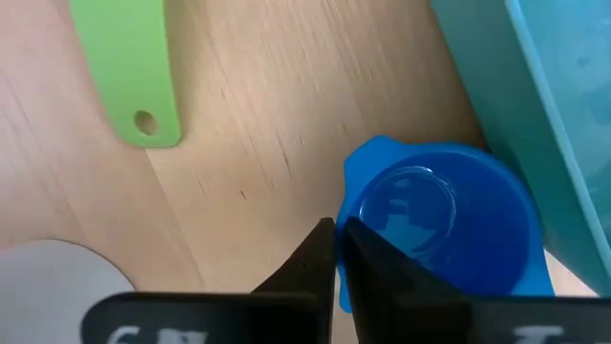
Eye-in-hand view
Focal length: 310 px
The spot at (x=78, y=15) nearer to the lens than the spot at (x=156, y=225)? Yes
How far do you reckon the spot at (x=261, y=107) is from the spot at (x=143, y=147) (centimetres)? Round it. ~6 cm
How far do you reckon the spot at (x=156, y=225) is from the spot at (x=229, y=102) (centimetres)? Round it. ~7 cm
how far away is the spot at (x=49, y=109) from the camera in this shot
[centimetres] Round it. ~14 cm
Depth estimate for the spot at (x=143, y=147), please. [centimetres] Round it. ~14 cm
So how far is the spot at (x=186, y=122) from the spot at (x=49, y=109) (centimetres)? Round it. ~6 cm
